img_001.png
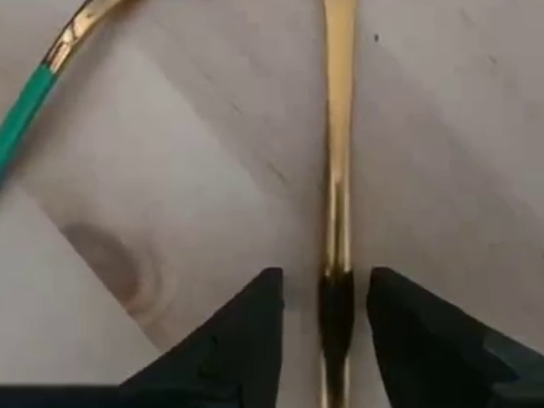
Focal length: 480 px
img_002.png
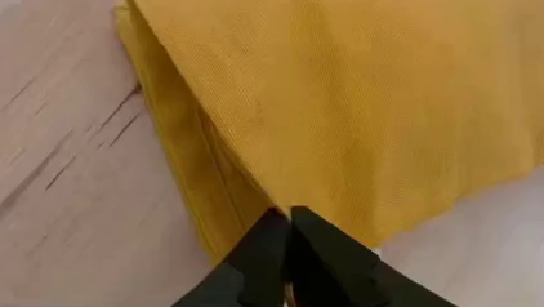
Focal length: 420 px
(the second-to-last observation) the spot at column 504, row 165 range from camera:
0.103 m
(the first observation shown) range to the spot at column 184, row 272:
0.110 m
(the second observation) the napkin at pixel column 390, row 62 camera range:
0.169 m
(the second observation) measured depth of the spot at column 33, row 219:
0.129 m
